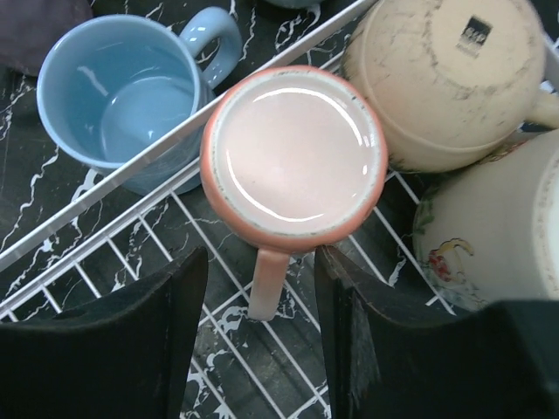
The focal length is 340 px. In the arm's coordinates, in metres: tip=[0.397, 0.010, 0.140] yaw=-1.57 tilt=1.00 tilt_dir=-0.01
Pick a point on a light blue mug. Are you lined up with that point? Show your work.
Light blue mug: pixel (120, 80)
Where the gripper would land if lowered straight down: (261, 251)
Gap right in the picture ≈ -0.106 m
Gap up in the picture ≈ 0.126 m
Picture right, in the arm's axes = (cos(yaw), sin(yaw)) = (cos(-1.57), sin(-1.57)) = (0.001, -1.000)
Picture up, in the arm's axes = (-sin(yaw), cos(yaw)) = (1.000, 0.001)
Move = gap right × picture right + gap up × picture up = -0.106 × (0.001, -1.000) + 0.126 × (1.000, 0.001) = (0.126, 0.106) m
Target = tip + move = (0.397, 0.010) + (0.126, 0.106) = (0.523, 0.116) m
Distance to move = √(0.126² + 0.106²) = 0.165 m
Lined up (within 0.02 m)? 0.165 ≥ 0.02, so no
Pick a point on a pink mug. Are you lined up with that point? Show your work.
Pink mug: pixel (293, 156)
Where the gripper would land if lowered straight down: (261, 251)
Gap right in the picture ≈ 0.013 m
Gap up in the picture ≈ 0.039 m
Picture right, in the arm's axes = (cos(yaw), sin(yaw)) = (cos(-1.57), sin(-1.57)) = (0.001, -1.000)
Picture up, in the arm's axes = (-sin(yaw), cos(yaw)) = (1.000, 0.001)
Move = gap right × picture right + gap up × picture up = 0.013 × (0.001, -1.000) + 0.039 × (1.000, 0.001) = (0.039, -0.013) m
Target = tip + move = (0.397, 0.010) + (0.039, -0.013) = (0.436, -0.003) m
Distance to move = √(0.039² + (-0.013)²) = 0.041 m
Lined up (within 0.02 m)? 0.041 ≥ 0.02, so no
